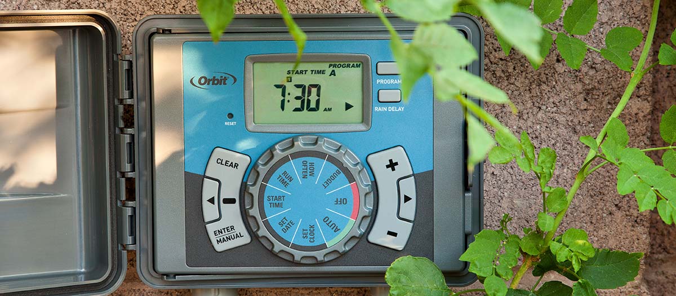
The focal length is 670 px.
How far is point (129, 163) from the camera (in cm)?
46.4
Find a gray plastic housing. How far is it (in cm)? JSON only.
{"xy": [257, 252], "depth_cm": 45.8}
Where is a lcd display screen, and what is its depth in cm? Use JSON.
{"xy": [308, 92], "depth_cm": 45.0}
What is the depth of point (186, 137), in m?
0.452
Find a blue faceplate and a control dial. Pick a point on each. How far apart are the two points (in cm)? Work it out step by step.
Blue faceplate: at (250, 143), depth: about 45.4 cm
Control dial: at (308, 198), depth: about 45.0 cm
Offset across the image: about 5.5 cm
Depth offset = 45.4 - 45.0 = 0.4 cm
Distance = sqrt(offset across the image^2 + depth offset^2) = sqrt(5.5^2 + 0.4^2) = 5.5 cm
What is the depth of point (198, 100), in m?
0.450
